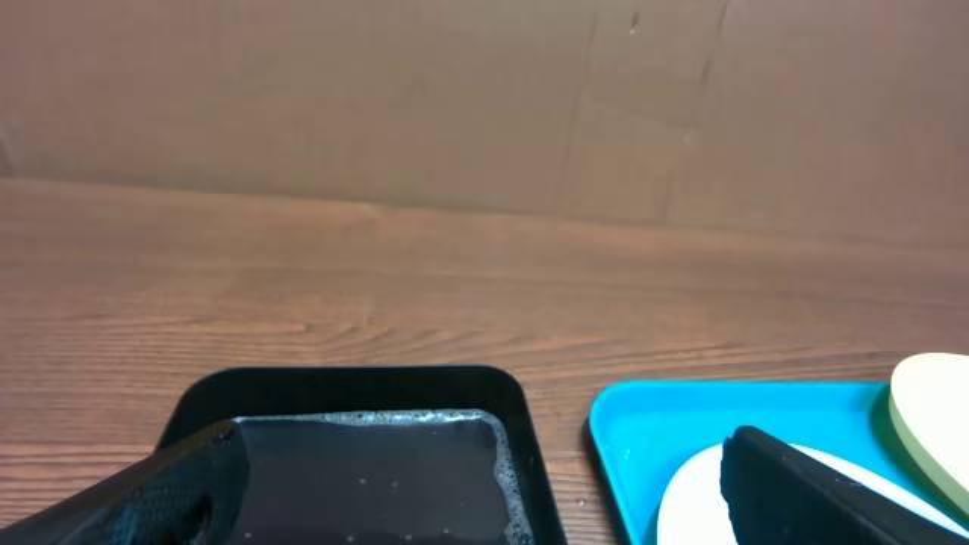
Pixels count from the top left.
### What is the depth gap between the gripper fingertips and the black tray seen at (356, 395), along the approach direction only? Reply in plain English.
Close to 0.169 meters.

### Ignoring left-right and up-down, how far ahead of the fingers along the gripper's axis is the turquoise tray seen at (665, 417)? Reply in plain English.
It's 0.192 meters.

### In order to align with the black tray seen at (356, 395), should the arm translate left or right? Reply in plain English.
Left, as far as I can tell.

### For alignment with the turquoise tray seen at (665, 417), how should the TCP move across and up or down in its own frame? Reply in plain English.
Move the gripper 0.124 meters to the right and 0.168 meters down.

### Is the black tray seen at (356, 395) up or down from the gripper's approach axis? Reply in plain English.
In gripper coordinates, the vertical direction toward the black tray seen at (356, 395) is down.

